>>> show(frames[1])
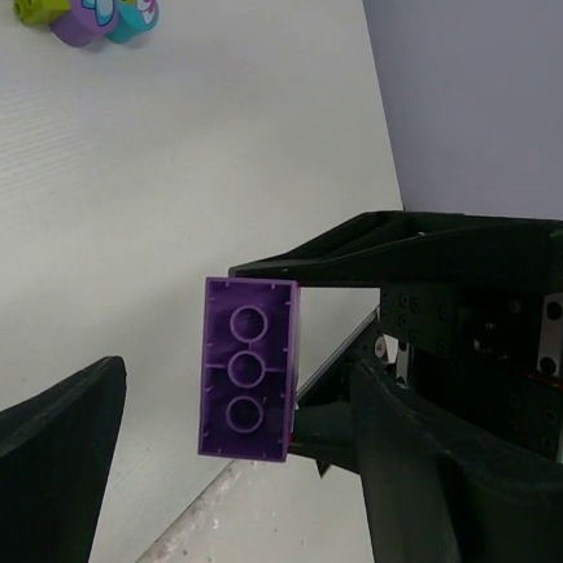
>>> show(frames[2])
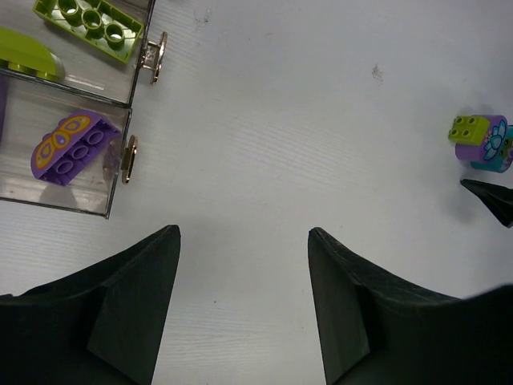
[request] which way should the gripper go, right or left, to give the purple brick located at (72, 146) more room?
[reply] Right
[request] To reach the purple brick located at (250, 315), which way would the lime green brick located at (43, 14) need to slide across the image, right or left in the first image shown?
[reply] Right
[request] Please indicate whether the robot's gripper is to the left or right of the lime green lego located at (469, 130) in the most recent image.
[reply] Left
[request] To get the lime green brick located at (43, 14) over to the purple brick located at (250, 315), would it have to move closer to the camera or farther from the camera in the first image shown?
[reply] Closer
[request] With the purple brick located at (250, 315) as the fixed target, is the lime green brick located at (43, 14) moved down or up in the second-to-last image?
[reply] Down
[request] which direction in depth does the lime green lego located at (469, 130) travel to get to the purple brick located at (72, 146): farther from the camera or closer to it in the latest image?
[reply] Closer
